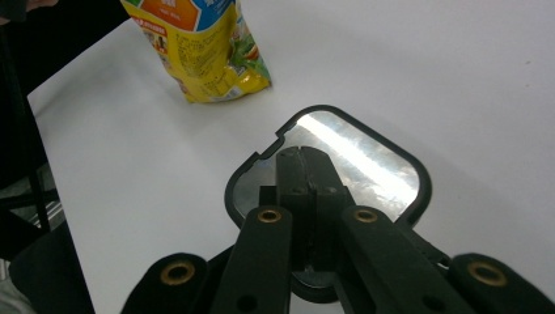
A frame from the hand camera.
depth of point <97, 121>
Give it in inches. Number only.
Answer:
13.5
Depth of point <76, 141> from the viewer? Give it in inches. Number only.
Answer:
13.2
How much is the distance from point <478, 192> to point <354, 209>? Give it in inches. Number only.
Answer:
5.9
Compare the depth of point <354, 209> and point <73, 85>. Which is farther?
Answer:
point <73, 85>
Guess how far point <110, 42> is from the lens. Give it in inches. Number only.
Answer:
16.9
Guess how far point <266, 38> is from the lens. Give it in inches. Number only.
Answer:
12.6
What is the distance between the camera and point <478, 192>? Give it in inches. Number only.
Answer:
7.1
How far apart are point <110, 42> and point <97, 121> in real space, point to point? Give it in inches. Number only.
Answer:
6.3
